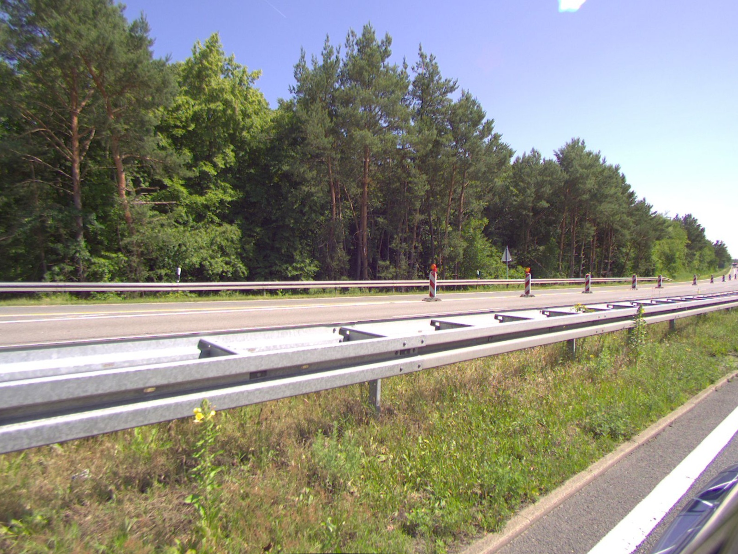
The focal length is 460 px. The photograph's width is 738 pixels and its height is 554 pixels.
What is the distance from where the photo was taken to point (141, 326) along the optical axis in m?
8.86

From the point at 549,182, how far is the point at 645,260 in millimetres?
39890

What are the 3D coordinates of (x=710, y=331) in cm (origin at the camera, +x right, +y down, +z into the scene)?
(718, 110, 1019)

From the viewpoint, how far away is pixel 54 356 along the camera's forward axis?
559cm

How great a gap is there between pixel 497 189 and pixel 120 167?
40212 millimetres

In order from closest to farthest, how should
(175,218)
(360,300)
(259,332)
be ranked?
(259,332), (360,300), (175,218)

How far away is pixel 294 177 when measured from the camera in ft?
83.2

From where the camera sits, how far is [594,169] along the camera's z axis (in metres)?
47.9

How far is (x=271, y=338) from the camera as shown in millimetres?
7619

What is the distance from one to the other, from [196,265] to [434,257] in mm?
19694

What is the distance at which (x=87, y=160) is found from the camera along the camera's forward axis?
2099 centimetres

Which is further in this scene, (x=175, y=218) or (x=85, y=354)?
(x=175, y=218)

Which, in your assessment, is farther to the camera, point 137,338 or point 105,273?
point 105,273

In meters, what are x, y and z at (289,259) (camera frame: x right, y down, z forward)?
(-5.06, -1.07, 28.64)

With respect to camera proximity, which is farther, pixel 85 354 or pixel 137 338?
pixel 137 338

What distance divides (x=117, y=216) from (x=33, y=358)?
65.8ft

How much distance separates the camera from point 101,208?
71.8ft

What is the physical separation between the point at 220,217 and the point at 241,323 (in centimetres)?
1988

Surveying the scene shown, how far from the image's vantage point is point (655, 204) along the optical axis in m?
75.7

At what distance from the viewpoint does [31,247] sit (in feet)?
68.1

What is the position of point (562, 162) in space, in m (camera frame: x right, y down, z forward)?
(20.63, -11.80, 50.58)

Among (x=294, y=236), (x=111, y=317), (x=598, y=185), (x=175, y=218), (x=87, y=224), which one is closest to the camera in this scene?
(x=111, y=317)

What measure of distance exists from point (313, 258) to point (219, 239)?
744 centimetres
